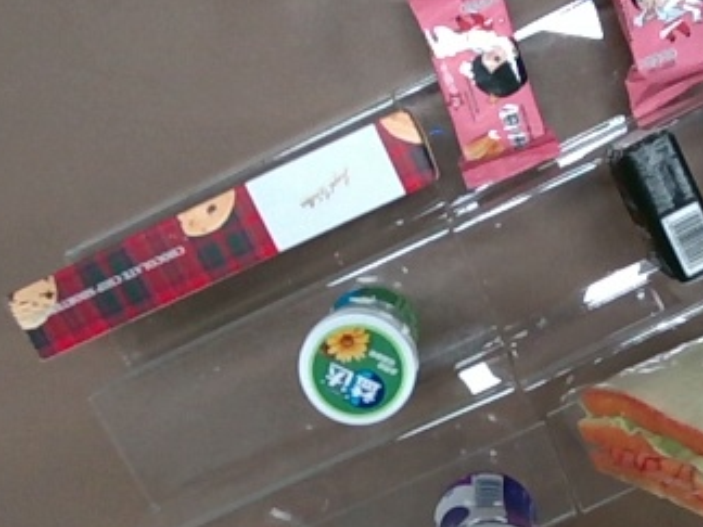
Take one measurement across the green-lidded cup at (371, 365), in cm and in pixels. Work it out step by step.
True size ≈ 5.5 cm
Endpoints: (324, 318), (407, 401)
Size in the image = sqrt((407 - 324)^2 + (401 - 318)^2) = 117 px
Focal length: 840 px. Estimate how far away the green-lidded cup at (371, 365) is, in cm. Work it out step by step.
Distance from the camera = focal length * true size / size in the image = 840 * 5.5 / 117 = 39.5 cm
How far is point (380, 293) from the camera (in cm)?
46.1
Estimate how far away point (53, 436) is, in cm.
57.1
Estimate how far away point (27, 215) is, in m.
0.54
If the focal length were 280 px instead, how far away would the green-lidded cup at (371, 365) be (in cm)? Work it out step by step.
Distance from the camera = focal length * true size / size in the image = 280 * 5.5 / 117 = 13.2 cm
